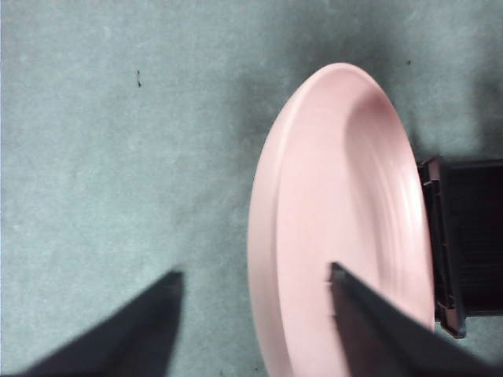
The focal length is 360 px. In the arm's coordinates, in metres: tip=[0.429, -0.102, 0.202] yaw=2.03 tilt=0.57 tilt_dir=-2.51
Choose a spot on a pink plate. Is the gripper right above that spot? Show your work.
Pink plate: pixel (338, 195)
Going straight down, the gripper lands at: (261, 274)
Gap right in the picture ~ 0.039 m
Gap up in the picture ~ 0.045 m
Picture right, in the arm's axes = (cos(yaw), sin(yaw)) = (cos(2.03), sin(2.03)) = (-0.443, 0.896)
Picture up, in the arm's axes = (-sin(yaw), cos(yaw)) = (-0.896, -0.443)
Move = gap right * picture right + gap up * picture up = 0.039 * (-0.443, 0.896) + 0.045 * (-0.896, -0.443) = (-0.058, 0.015) m
New position = tip + move = (0.429, -0.102) + (-0.058, 0.015) = (0.371, -0.087) m
Distance to move = sqrt((-0.058)**2 + 0.015**2) = 0.060 m
Lined up (within 0.02 m)? 0.060 >= 0.02, so no
